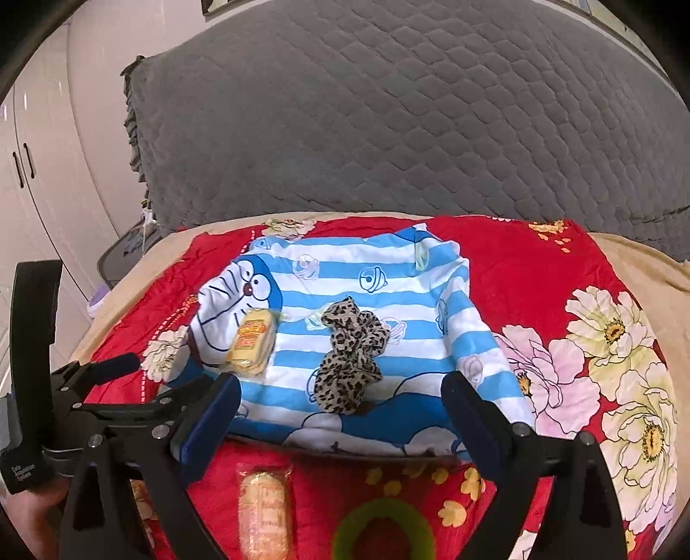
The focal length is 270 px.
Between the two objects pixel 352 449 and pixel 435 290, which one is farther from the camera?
pixel 435 290

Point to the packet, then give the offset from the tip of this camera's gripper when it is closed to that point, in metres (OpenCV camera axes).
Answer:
(252,344), offset (-0.096, 0.009, 0.133)

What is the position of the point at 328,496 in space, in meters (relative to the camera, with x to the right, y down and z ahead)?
(-0.012, 0.156, 0.168)

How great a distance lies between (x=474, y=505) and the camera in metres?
0.14

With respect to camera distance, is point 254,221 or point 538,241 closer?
point 538,241

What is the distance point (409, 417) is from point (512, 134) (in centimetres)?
52.5

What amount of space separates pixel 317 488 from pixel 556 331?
28.7 cm

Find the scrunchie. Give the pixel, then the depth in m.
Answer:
[349,357], 0.235 m

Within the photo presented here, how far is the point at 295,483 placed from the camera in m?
0.18

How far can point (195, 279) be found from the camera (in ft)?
1.34

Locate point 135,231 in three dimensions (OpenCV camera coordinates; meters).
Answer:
(-0.819, -0.275, 0.780)

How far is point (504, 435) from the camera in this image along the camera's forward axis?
6.5 centimetres

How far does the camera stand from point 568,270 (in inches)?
10.48

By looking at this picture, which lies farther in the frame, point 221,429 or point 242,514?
point 242,514

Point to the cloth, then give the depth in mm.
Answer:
(388, 275), 327 mm

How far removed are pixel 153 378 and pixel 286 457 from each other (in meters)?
0.21

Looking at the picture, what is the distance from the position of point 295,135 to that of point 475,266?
0.43m

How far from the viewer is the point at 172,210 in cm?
61.9

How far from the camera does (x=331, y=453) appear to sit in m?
0.17

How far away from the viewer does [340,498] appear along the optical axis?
0.17m
